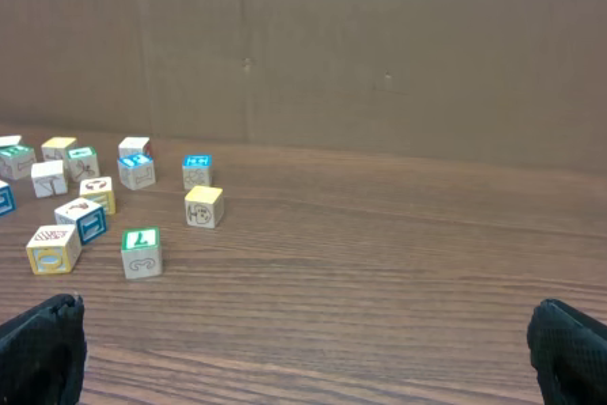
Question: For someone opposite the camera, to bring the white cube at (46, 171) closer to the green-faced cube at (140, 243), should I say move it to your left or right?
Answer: Left.

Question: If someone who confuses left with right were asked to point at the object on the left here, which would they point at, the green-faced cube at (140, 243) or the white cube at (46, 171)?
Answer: The green-faced cube.

